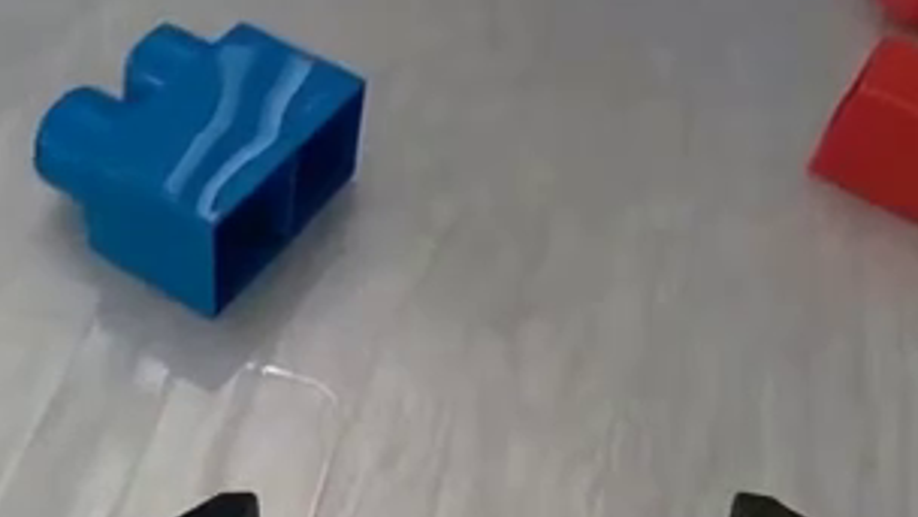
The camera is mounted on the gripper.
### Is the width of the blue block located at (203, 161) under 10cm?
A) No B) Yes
B) Yes

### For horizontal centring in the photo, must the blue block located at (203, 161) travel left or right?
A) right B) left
A) right

